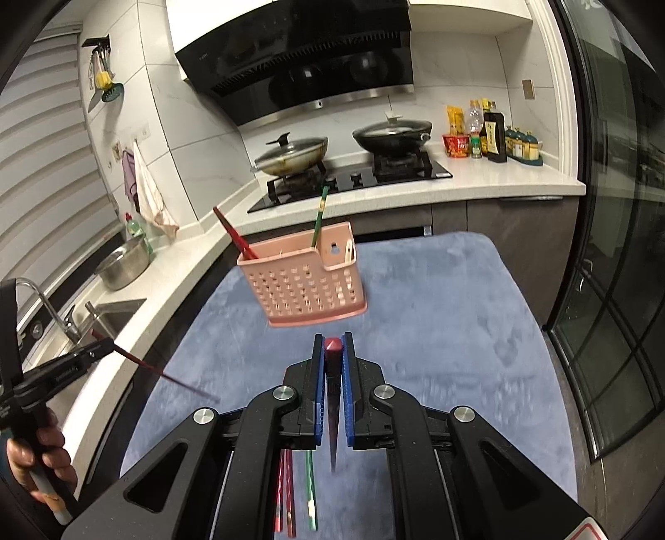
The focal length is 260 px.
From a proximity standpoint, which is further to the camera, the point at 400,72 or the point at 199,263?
the point at 400,72

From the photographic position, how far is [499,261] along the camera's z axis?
45.6 centimetres

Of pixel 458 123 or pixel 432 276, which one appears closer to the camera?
pixel 432 276

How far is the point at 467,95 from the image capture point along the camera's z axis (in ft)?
2.953

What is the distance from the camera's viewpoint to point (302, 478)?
0.239 meters

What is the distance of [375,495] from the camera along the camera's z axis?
206mm

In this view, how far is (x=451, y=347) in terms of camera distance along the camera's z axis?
0.339 metres

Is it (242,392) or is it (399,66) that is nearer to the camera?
(242,392)

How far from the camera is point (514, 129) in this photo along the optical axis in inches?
32.46

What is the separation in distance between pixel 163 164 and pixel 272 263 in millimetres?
755

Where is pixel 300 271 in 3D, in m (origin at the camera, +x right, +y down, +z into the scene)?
(-0.052, -0.011, 0.392)

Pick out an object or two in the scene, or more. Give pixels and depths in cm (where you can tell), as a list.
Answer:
- glass door (615,291)
- blue mat (437,332): 36.8 cm
- pink perforated utensil basket (310,283): 40.3 cm
- red chopstick (235,239): 41.1 cm

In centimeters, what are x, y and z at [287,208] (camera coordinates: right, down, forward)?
(-15.9, -24.3, 84.9)

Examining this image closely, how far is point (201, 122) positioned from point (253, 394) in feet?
3.564

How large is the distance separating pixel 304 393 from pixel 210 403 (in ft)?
1.232

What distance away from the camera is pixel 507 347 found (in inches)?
11.97

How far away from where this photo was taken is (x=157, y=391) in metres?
0.391

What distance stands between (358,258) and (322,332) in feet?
0.725
